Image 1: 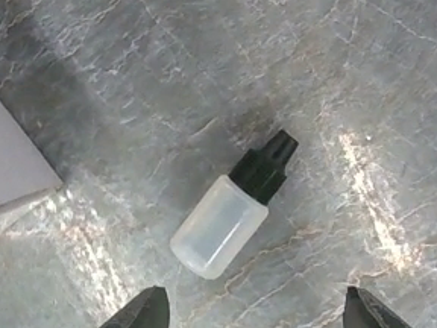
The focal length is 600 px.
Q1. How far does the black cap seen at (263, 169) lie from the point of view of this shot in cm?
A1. 19.2 centimeters

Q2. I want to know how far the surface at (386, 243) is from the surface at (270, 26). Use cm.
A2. 8.5 centimeters

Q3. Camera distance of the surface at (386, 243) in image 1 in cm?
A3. 20.6 centimeters

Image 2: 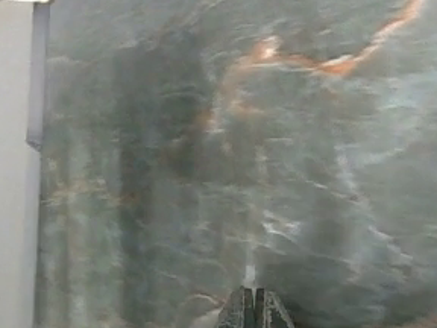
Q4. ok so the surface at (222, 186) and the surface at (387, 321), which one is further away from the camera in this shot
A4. the surface at (222, 186)

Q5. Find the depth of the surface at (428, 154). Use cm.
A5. 11.7 centimeters

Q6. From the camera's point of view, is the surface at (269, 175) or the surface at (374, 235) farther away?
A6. the surface at (269, 175)

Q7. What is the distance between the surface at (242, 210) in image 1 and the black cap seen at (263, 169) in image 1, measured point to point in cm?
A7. 1.5 centimeters

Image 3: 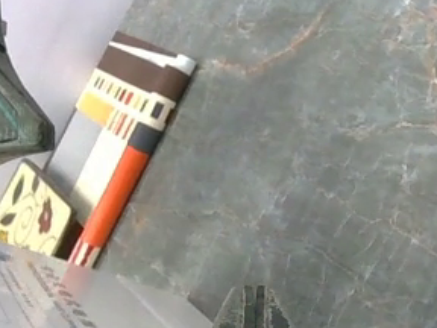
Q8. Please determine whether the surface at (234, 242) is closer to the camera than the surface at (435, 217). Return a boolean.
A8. false

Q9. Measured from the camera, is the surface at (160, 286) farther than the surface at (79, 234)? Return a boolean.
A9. false

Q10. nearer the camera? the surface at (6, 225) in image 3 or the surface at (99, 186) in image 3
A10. the surface at (99, 186) in image 3

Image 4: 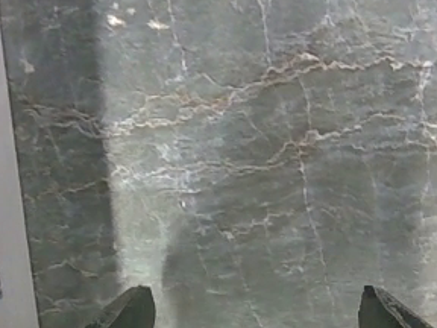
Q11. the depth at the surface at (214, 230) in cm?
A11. 16.0 centimeters

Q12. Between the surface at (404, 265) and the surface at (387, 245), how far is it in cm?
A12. 0.7 centimeters

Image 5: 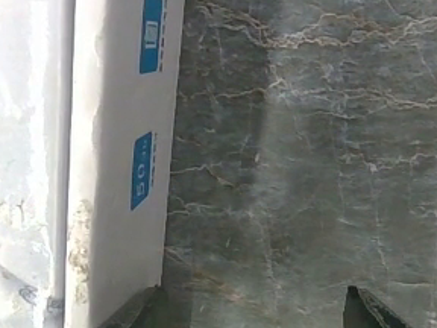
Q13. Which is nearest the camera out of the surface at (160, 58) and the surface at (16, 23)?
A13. the surface at (16, 23)

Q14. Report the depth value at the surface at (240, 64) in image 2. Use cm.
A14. 16.7 centimeters

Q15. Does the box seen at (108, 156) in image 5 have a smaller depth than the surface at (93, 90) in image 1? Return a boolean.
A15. true

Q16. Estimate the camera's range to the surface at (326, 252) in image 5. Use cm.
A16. 16.5 centimeters

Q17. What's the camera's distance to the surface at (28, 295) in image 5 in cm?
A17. 11.5 centimeters

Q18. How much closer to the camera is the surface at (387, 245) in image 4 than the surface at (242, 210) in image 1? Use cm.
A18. 3.6 centimeters

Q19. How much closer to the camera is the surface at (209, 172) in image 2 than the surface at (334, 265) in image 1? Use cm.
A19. 3.1 centimeters

